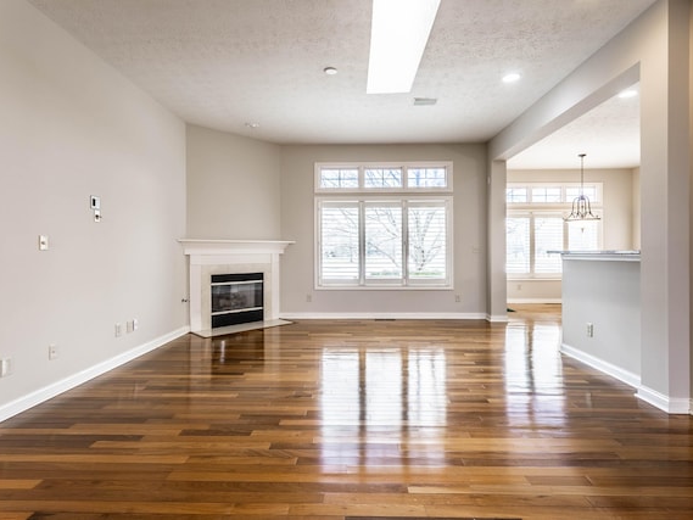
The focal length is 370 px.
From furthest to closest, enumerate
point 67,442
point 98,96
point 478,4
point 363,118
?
point 363,118 > point 98,96 > point 478,4 > point 67,442

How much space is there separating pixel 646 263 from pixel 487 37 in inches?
86.6

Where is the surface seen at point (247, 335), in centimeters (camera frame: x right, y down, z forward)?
(-134, 102, 506)

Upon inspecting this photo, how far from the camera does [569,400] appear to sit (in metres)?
2.81

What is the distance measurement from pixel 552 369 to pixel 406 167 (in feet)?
13.0

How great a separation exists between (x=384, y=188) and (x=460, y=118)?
1.72m

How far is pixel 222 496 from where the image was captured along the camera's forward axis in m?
1.69

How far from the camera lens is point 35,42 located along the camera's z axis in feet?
9.16

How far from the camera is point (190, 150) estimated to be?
5.30 metres

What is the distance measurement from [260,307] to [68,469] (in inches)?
164

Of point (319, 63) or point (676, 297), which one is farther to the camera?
point (319, 63)

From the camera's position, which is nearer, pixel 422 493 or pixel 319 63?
pixel 422 493

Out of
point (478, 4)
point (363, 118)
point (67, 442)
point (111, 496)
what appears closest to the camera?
point (111, 496)

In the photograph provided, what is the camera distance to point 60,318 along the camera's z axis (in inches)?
118

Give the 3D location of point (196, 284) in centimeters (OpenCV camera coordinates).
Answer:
(-211, 34, 525)

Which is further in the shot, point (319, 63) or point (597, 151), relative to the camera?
point (597, 151)

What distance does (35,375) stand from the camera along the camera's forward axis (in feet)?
9.07

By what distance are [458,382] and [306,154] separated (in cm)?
457

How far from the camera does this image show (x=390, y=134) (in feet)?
19.0

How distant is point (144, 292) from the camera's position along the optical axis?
424 centimetres

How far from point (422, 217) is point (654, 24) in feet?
12.8

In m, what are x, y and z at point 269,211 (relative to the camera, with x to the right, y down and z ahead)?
(-1.27, -0.81, 6.20)

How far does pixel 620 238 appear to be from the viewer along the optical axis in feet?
27.0
